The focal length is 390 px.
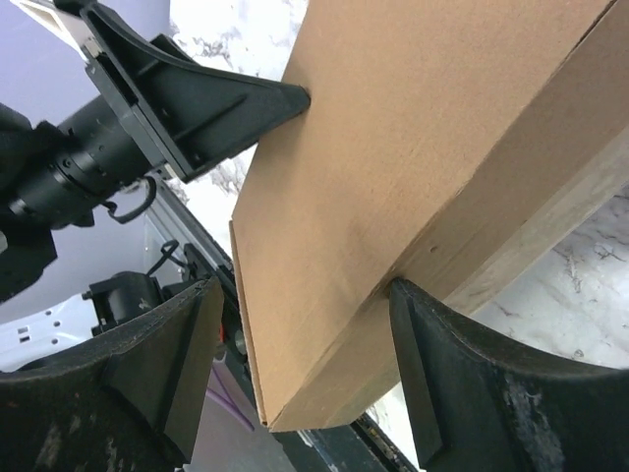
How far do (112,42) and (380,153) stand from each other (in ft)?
0.518

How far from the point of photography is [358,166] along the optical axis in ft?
0.541

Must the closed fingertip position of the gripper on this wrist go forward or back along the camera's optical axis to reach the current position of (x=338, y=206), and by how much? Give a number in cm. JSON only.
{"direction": "forward", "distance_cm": 2.5}

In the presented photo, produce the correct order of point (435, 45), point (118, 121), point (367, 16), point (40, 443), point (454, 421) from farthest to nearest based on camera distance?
point (118, 121)
point (367, 16)
point (435, 45)
point (454, 421)
point (40, 443)

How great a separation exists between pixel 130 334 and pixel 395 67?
0.428 feet

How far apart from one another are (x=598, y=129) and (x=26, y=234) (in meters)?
0.316

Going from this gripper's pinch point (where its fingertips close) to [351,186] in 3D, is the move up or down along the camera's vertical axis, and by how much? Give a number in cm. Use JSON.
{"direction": "up", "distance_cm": 4.2}

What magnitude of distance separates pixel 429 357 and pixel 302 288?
0.354ft

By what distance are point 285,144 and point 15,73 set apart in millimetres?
496

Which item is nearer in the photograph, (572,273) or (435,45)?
(435,45)

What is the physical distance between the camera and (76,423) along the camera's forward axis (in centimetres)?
6.3

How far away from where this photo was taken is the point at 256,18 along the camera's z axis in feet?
1.220

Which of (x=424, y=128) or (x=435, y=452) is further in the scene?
(x=424, y=128)

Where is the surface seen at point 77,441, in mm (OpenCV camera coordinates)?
(-40, 34, 63)

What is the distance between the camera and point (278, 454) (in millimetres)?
459

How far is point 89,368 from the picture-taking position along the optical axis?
7.0cm

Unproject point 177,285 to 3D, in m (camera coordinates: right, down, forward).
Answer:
(-0.183, 0.061, 0.501)

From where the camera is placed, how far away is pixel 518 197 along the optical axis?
123 mm

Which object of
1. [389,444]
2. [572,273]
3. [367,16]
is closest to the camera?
[367,16]

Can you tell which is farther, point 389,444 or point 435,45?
point 389,444

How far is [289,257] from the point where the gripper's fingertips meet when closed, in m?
0.065

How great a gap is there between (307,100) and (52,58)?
0.502 metres

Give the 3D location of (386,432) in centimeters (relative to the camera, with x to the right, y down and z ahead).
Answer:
(5.7, 15.9, 31.4)

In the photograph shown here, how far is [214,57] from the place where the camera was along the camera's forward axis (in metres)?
0.446

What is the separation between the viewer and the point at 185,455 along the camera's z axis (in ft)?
0.362

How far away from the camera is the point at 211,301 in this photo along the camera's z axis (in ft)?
0.460

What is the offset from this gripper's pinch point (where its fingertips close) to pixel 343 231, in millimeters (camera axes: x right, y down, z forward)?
(17, -23, 19)
